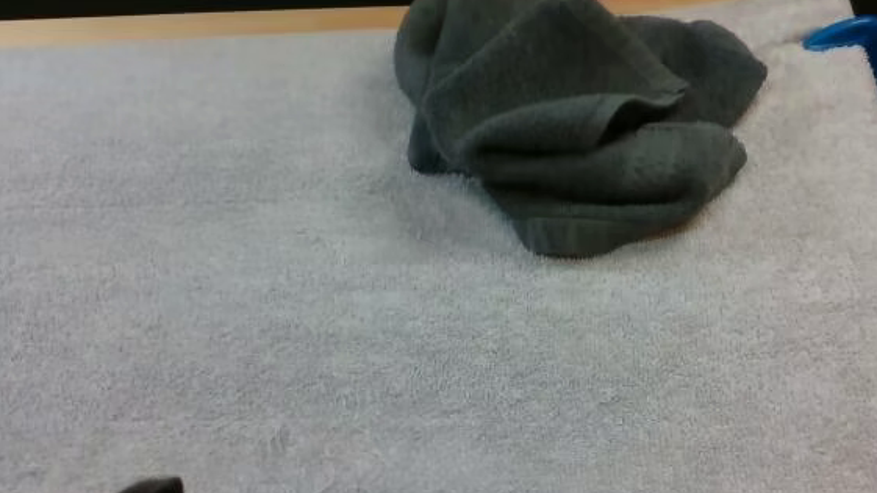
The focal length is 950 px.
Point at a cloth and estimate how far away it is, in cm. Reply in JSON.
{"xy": [587, 115], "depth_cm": 47.3}
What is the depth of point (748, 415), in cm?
40.1
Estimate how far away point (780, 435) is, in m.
0.393
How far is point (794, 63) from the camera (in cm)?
57.9
